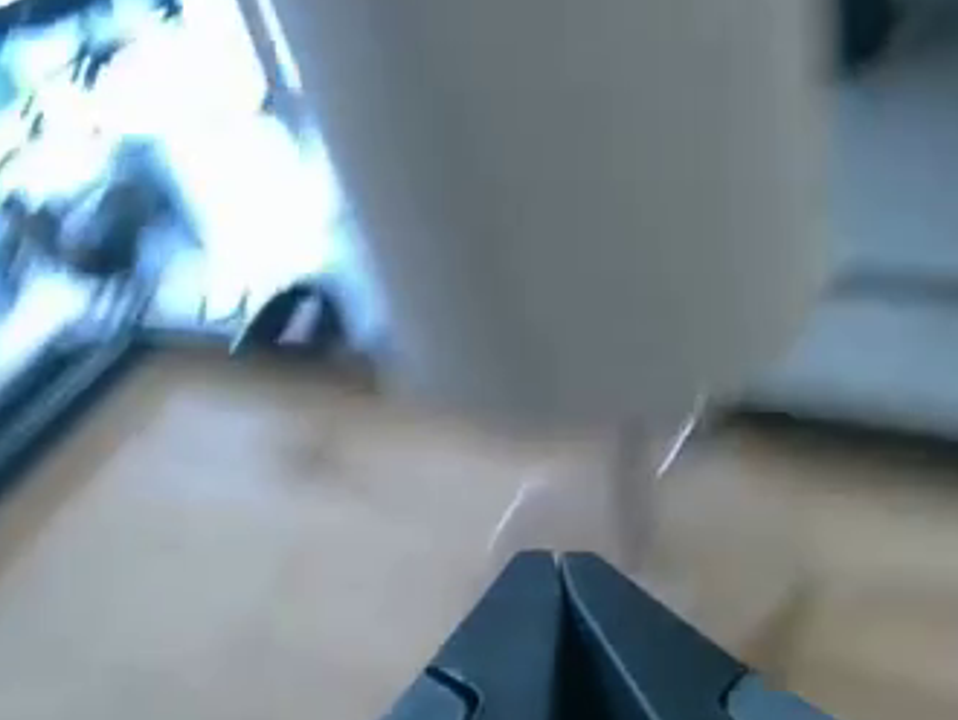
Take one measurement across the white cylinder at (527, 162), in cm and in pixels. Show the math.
Actual span ≈ 13.8 cm
Edge pixels: (335, 162), (823, 162)
Span in pixels = 823 − 335 = 488 px
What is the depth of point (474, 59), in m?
0.21
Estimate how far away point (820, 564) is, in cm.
42.5
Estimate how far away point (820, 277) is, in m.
0.29
